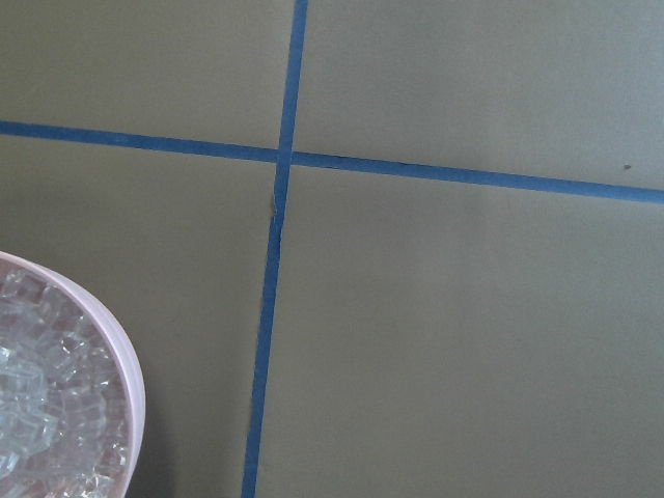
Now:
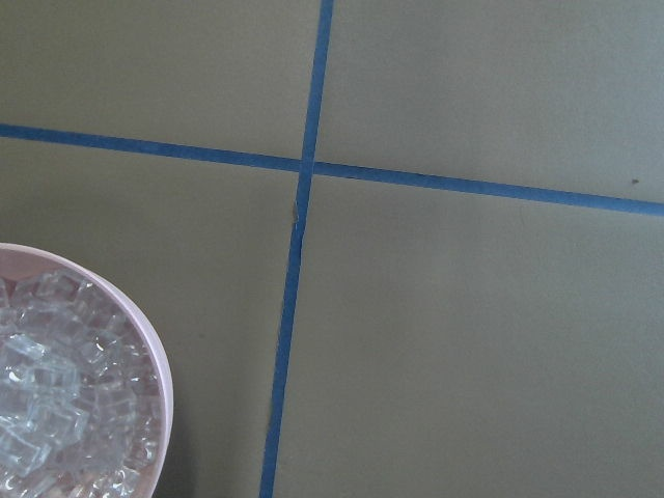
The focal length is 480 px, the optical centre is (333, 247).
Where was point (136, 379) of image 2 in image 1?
[106, 382]
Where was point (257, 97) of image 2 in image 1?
[231, 84]
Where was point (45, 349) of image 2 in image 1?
[9, 353]
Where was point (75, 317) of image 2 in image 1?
[40, 320]
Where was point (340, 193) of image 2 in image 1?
[320, 184]
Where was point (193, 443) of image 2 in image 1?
[171, 446]
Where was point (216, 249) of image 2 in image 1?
[191, 245]
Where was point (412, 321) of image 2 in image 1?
[396, 316]
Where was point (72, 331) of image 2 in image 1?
[37, 334]
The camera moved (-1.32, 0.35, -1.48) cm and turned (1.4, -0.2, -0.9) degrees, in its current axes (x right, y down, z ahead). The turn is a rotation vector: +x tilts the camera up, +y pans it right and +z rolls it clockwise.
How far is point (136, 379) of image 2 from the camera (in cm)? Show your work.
Match in image 1: (106, 382)
Lens distortion: small
Without the rotation = (106, 382) rotated by (-1.4, 0.2, 0.9) degrees = (104, 391)
Shift in x = 104 - 136 = -32 px
Pixels from centre = 104 - 333 = -229 px
Depth = (focal length * move right - pixels from centre * move ahead) / shift = (480 * (-1.32) - (-229) * (-1.48)) / (-32) = (-633.6 - 338.92) / (-32) = -972.52 / (-32) = 30.4 cm
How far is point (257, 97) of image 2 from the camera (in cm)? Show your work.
Match in image 1: (231, 84)
Lens distortion: small
Without the rotation = (231, 84) rotated by (-1.4, 0.2, 0.9) degrees = (236, 96)
Shift in x = 236 - 257 = -21 px
Pixels from centre = 236 - 333 = -97 px
Depth = (focal length * move right - pixels from centre * move ahead) / shift = (480 * (-1.32) - (-97) * (-1.48)) / (-21) = (-633.6 - 143.56) / (-21) = -777.16 / (-21) = 37.0 cm
